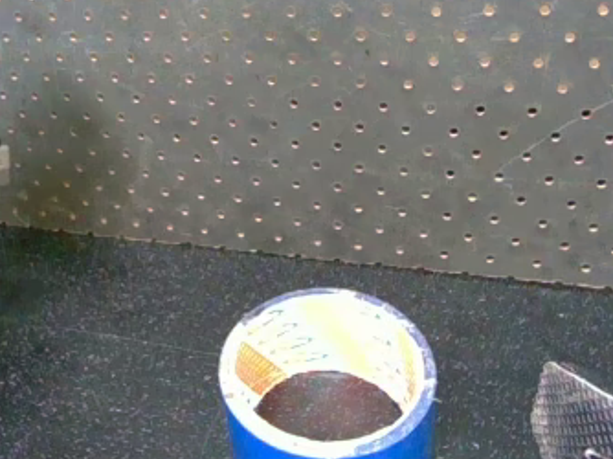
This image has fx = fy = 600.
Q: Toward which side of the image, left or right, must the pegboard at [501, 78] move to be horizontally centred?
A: left
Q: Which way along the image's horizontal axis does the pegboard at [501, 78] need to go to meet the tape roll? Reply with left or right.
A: left
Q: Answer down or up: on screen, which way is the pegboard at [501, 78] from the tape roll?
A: up
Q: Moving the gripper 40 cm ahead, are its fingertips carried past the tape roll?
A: Yes
